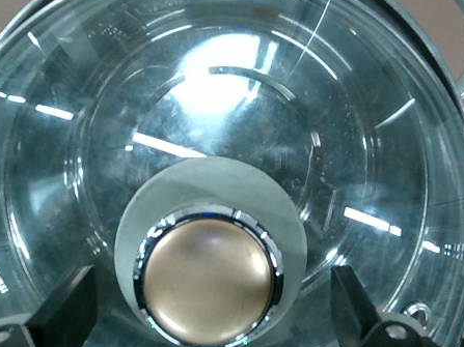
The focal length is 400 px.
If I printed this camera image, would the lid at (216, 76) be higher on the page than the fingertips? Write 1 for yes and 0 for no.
1.
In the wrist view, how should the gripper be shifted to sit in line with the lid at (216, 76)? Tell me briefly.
Approximately 0.001 metres right and 0.081 metres up.
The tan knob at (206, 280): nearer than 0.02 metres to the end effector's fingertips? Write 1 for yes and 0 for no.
0
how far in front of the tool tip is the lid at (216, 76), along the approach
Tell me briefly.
Something like 0.010 metres.
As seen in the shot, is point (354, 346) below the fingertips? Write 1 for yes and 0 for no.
1.
